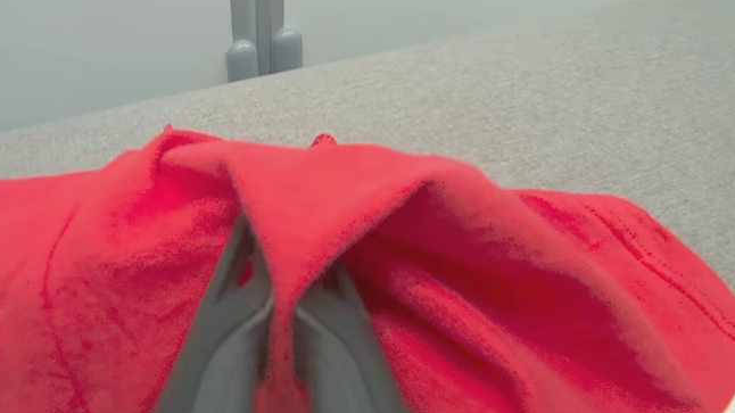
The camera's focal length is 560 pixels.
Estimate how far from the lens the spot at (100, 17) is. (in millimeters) 517mm
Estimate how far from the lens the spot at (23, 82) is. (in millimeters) 512mm
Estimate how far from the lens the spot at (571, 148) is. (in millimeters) 316mm
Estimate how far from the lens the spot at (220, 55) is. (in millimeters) 617mm
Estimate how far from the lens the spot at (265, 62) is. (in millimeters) 657mm
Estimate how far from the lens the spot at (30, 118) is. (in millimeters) 538mm
